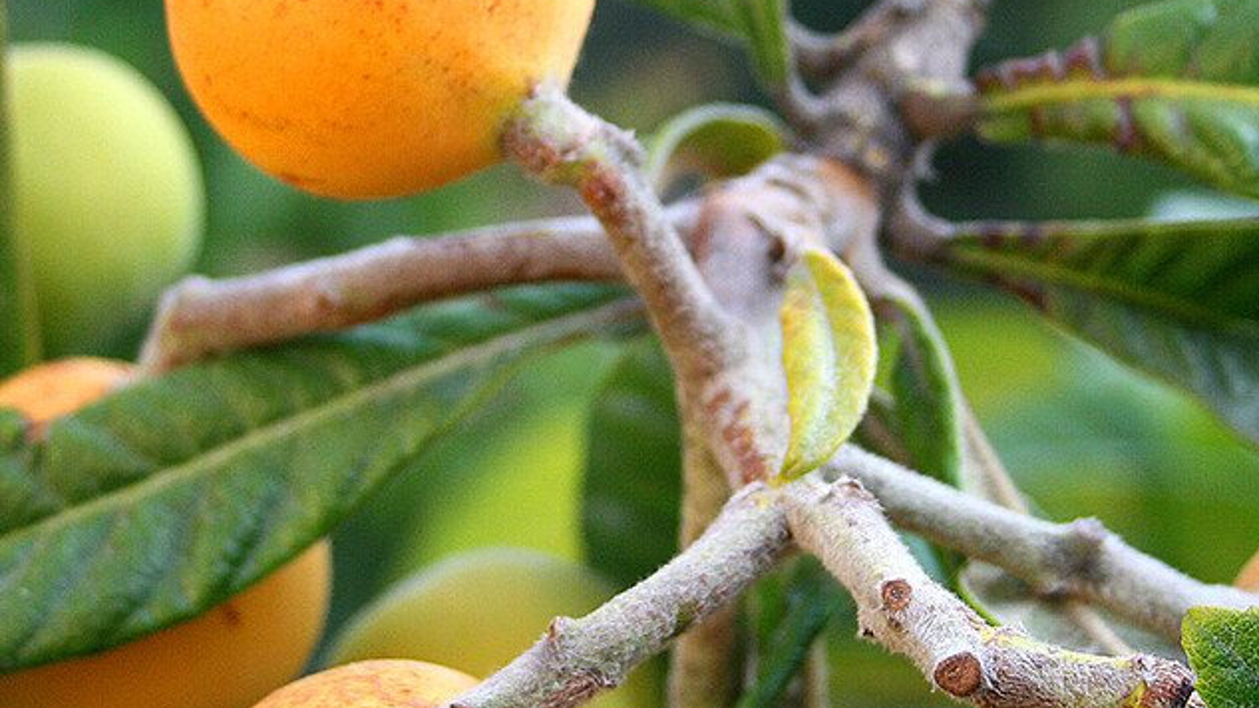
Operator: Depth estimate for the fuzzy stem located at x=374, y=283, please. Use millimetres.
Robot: approx. 247 millimetres
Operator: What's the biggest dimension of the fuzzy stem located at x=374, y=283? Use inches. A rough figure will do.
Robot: approx. 2 inches
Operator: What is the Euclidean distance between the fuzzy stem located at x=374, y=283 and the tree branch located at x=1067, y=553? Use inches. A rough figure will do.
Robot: approx. 3 inches
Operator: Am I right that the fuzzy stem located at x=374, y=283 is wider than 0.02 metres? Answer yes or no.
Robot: no
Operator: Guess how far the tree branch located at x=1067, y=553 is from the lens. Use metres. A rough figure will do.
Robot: approx. 0.21 metres
